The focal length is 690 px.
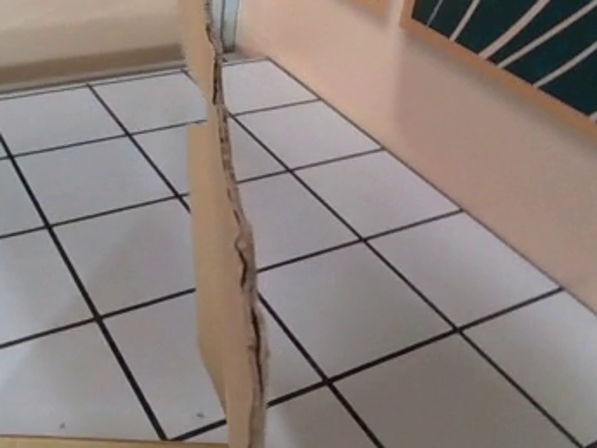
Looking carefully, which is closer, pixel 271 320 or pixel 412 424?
pixel 412 424

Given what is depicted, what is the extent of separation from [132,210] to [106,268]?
6.6 centimetres

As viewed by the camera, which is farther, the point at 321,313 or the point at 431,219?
the point at 431,219

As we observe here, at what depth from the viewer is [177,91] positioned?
655 mm

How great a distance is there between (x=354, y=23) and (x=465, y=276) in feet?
0.845

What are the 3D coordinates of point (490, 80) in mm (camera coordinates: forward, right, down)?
(508, 134, -100)

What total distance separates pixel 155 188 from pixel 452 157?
232mm

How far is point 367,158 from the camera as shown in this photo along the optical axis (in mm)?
600

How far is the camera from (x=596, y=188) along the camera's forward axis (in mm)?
456

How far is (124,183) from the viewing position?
1.702 feet

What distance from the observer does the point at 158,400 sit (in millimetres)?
358

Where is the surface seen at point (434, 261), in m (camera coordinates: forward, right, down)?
(0.493, 0.095, 0.027)

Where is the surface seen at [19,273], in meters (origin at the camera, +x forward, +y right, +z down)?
(0.421, -0.178, 0.031)

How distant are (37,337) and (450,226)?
31.1cm

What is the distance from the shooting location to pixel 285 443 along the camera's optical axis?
348 millimetres

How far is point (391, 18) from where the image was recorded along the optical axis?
0.579 metres

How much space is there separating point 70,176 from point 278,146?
0.179 m

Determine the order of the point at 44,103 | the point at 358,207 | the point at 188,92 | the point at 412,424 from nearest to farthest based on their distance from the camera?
the point at 412,424 → the point at 358,207 → the point at 44,103 → the point at 188,92

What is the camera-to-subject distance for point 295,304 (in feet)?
1.433

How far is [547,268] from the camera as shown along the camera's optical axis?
499 millimetres

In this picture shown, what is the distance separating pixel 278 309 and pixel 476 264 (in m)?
0.155

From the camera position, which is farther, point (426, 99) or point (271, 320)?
point (426, 99)

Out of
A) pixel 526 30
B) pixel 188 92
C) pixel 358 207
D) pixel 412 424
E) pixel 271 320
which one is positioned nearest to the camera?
pixel 412 424
